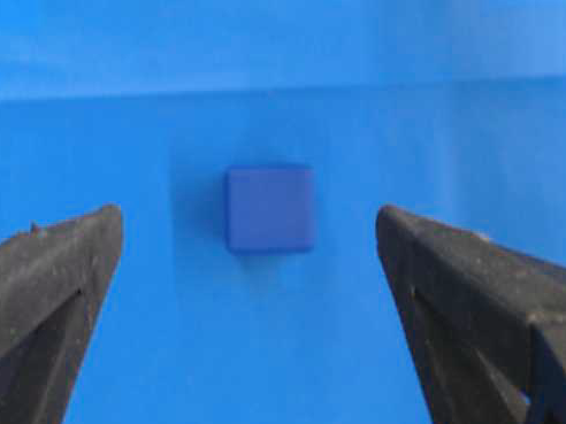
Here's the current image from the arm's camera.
Which sits closer to the camera, the point at (x=24, y=302) or the blue block at (x=269, y=209), in this frame?
[A] the point at (x=24, y=302) [B] the blue block at (x=269, y=209)
A
Estimate depth: the point at (x=73, y=21).
[A] 23.3 centimetres [B] 9.5 centimetres [C] 36.6 centimetres [D] 14.9 centimetres
C
Estimate the distance between the camera and the point at (x=102, y=135).
[A] 36.9 centimetres [B] 19.1 centimetres
A
